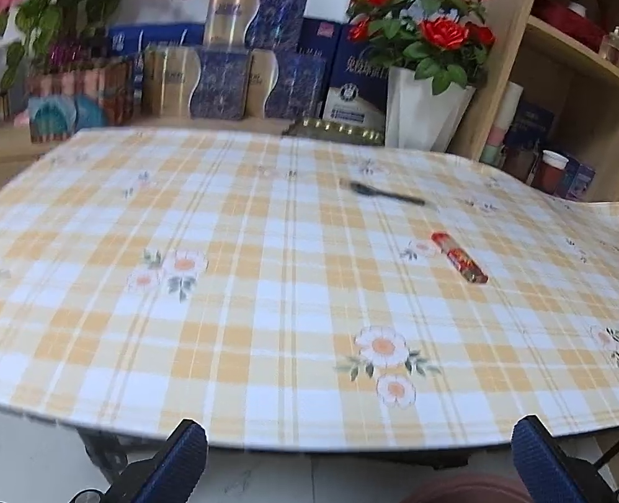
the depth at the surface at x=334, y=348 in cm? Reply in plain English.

The surface at x=334, y=348 has a depth from the camera of 25.6 centimetres.

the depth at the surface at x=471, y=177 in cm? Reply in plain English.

The surface at x=471, y=177 has a depth from the camera of 67.1 centimetres.

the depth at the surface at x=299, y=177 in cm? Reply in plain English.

The surface at x=299, y=177 has a depth from the camera of 50.3 centimetres.

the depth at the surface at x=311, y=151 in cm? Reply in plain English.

The surface at x=311, y=151 has a depth from the camera of 61.0 centimetres.

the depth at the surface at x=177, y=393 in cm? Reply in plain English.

The surface at x=177, y=393 has a depth from the camera of 20.5 centimetres.

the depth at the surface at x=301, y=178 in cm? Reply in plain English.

The surface at x=301, y=178 has a depth from the camera of 50.0 centimetres.

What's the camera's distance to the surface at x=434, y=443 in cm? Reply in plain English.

The range from the camera to the surface at x=434, y=443 is 19.8 centimetres.

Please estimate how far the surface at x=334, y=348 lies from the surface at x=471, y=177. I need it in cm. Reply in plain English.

The direct distance between the surface at x=334, y=348 and the surface at x=471, y=177 works out to 54.6 centimetres.

